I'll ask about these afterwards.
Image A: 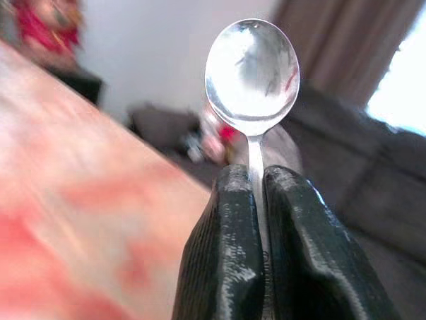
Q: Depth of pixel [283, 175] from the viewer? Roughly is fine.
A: 3 inches.
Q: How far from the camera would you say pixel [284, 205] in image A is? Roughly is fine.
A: 3 inches.
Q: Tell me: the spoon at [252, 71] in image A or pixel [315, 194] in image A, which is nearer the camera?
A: Pixel [315, 194] in image A.
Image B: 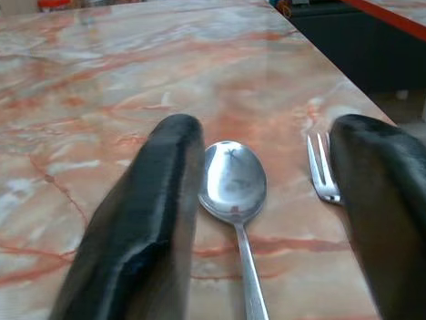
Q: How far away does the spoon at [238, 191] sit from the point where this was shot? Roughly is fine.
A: 8 inches.
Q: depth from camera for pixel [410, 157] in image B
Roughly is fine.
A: 3 inches.
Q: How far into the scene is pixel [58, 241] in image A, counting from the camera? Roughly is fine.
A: 9 inches.
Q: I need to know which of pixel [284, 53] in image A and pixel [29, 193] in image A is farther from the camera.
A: Pixel [29, 193] in image A.
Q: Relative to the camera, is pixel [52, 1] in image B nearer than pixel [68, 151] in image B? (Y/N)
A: N.
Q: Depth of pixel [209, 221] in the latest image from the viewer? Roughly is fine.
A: 7 inches.
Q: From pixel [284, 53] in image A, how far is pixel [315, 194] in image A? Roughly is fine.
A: 3 inches.
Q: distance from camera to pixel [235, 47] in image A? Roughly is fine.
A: 5 inches.
